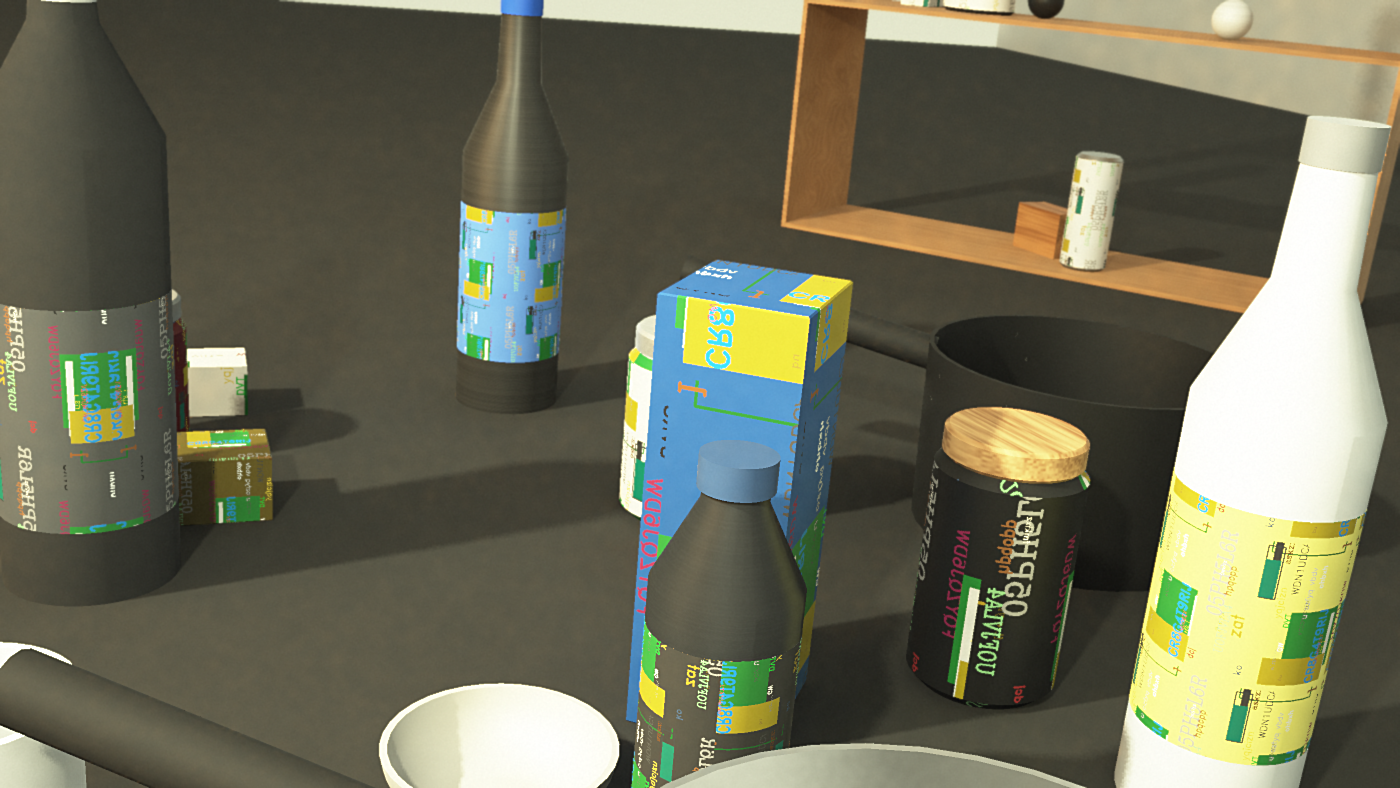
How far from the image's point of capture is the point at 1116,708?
28.00 inches

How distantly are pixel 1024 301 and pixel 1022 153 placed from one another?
3.982 feet

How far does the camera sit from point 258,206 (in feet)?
5.484

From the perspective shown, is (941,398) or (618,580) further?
(941,398)

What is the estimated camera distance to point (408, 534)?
0.839 meters

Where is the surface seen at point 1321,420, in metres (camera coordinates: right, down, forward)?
(0.239, 0.010, 0.550)

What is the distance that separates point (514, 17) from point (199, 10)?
3.580 metres

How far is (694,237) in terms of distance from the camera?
5.594 ft

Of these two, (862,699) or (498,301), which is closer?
(862,699)

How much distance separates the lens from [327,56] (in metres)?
3.283

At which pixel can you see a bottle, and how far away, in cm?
[1266, 502], 56.1 cm

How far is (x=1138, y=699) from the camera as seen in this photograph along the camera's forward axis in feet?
2.047

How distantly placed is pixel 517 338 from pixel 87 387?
0.384m

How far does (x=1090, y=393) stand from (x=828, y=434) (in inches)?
15.96

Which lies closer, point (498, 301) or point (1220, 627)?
point (1220, 627)

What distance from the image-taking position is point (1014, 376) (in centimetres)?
100.0

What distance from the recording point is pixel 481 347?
104.0 centimetres

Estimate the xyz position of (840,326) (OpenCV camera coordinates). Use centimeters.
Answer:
(6.3, -3.0, 64.0)
